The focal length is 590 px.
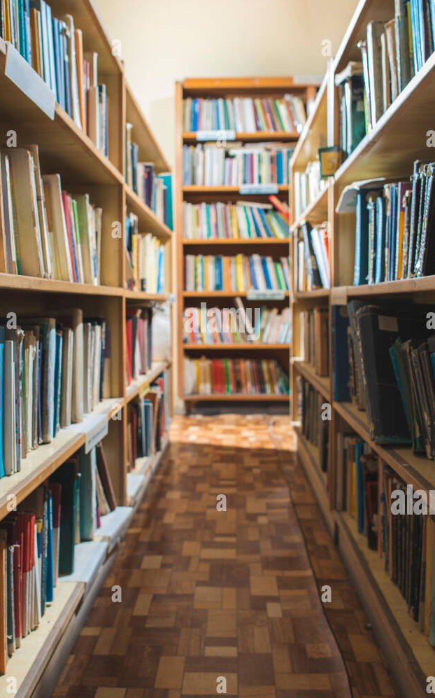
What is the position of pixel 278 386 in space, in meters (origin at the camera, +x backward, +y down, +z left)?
(-4.46, 0.28, -0.46)

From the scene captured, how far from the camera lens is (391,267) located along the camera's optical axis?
1.50 m

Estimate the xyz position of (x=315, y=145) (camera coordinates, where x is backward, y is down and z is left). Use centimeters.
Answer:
(-315, -108, -52)

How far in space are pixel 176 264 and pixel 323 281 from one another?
1.96m

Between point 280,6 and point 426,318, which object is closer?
point 426,318

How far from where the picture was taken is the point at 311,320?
9.99 feet

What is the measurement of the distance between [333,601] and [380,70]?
143cm

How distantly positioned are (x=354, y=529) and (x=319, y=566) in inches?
6.3

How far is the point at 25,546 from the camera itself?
1208 millimetres

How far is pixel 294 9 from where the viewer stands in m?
3.40

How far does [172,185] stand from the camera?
4.27m

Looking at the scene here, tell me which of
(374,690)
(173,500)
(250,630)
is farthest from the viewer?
(173,500)

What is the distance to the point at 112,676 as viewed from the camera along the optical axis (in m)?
1.31

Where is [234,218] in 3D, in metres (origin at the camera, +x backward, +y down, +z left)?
(-4.41, -0.97, -0.13)

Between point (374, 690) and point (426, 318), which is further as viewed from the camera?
point (426, 318)

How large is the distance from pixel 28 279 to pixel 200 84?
3.72 m

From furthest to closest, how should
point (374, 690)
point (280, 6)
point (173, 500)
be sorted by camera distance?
1. point (280, 6)
2. point (173, 500)
3. point (374, 690)

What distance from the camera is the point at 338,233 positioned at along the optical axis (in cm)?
213

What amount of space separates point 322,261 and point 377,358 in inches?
47.3

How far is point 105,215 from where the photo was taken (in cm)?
211

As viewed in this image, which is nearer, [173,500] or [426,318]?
[426,318]

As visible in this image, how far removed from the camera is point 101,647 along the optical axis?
144cm

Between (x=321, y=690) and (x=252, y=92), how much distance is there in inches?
168
